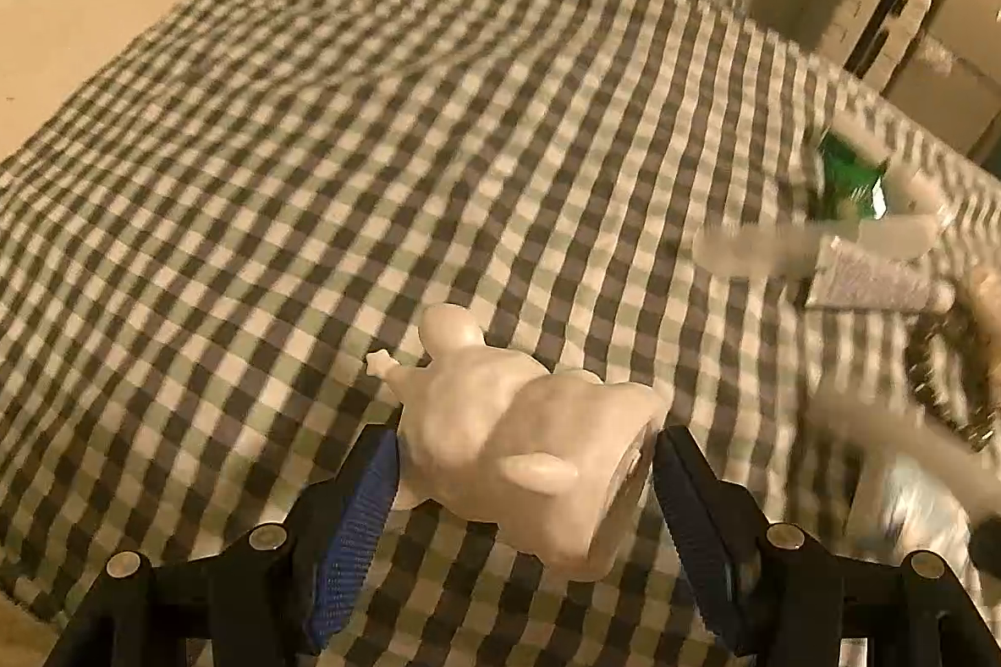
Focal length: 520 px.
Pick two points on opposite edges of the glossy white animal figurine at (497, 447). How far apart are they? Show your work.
Physical size ≈ 4.0 cm
Endpoints: (468, 519), (534, 360)
Size in the image = sqrt((534 - 468)^2 + (519 - 360)^2) = 172 px
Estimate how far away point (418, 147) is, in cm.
23.3
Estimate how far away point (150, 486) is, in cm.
14.0
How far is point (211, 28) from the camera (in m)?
0.26
